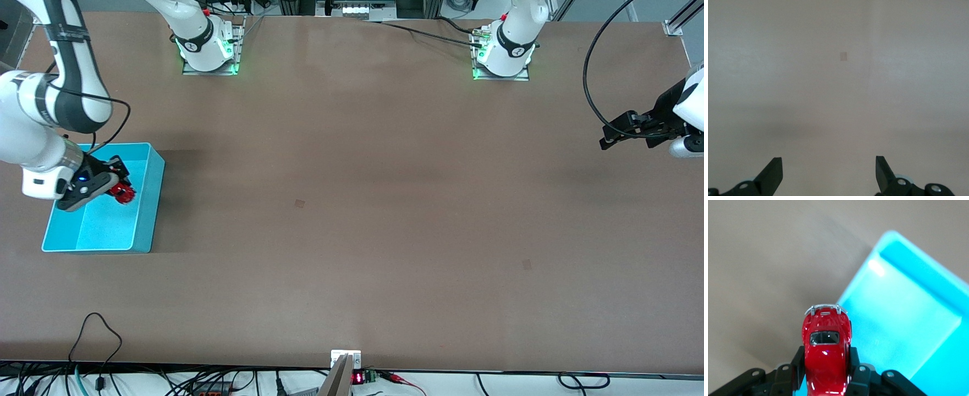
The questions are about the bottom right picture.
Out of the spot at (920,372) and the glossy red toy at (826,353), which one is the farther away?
The spot at (920,372)
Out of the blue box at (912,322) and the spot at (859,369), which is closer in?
The spot at (859,369)
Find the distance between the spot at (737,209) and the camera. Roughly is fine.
30 cm
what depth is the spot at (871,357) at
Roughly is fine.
34 cm
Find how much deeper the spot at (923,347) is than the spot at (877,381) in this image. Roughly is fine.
22 cm
